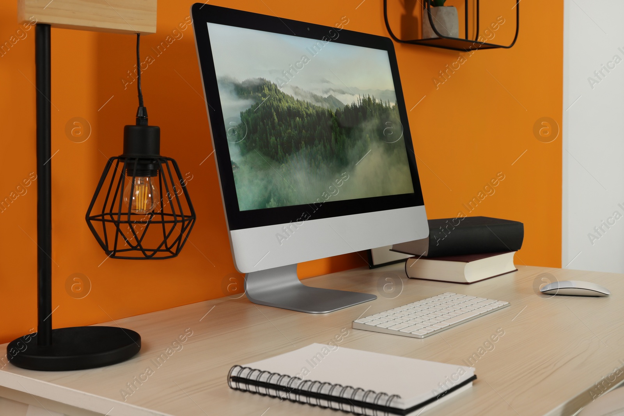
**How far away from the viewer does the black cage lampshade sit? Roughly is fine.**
~4 ft

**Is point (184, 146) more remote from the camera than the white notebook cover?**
yes

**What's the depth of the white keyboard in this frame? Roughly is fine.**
~4 ft

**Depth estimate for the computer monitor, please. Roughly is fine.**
~4 ft

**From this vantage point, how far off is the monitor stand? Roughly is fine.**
~5 ft

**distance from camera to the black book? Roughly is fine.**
~5 ft

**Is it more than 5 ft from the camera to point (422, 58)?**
yes

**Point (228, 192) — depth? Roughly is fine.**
~4 ft

